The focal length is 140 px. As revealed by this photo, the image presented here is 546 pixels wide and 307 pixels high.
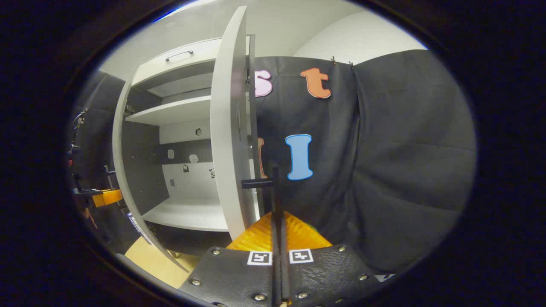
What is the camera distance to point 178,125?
501 mm

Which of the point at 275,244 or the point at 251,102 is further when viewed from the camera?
the point at 251,102

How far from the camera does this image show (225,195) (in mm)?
113

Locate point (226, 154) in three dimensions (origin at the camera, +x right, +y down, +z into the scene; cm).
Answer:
(-4.0, -0.2, 10.9)

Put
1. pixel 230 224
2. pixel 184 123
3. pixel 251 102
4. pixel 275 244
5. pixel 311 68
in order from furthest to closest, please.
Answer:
1. pixel 311 68
2. pixel 184 123
3. pixel 251 102
4. pixel 230 224
5. pixel 275 244

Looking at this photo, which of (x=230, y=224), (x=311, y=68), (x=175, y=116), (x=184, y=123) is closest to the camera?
(x=230, y=224)

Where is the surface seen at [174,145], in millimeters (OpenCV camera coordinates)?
(-462, -60, 512)

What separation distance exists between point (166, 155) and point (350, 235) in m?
1.397

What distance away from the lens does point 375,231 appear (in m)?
0.587

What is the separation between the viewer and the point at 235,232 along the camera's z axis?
0.117m

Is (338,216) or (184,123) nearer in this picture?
(184,123)

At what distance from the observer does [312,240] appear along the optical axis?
0.081m

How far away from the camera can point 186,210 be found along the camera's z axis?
0.476 metres

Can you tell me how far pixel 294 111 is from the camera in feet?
2.372

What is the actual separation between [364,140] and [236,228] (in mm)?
860

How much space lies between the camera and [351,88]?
702 millimetres

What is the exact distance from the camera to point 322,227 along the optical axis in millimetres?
870

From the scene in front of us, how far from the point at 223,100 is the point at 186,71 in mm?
422

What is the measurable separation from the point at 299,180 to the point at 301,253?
73.3 centimetres

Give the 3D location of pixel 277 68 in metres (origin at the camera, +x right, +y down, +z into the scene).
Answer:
(0.022, -0.631, 0.695)

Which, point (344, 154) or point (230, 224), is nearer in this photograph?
point (230, 224)

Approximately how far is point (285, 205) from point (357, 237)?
2.310 feet

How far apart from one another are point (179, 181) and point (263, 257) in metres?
0.667
